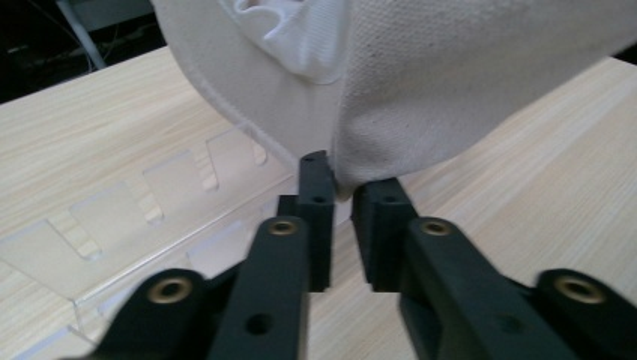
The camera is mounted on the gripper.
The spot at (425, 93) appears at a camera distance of 0.084 meters.
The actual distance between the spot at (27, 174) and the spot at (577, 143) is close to 0.463 meters.
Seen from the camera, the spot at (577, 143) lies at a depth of 0.269 meters.
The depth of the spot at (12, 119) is 0.327 meters.
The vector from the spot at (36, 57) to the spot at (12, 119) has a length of 1.273 meters.
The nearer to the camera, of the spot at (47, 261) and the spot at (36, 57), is the spot at (47, 261).
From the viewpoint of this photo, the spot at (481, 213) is 0.229 meters away.
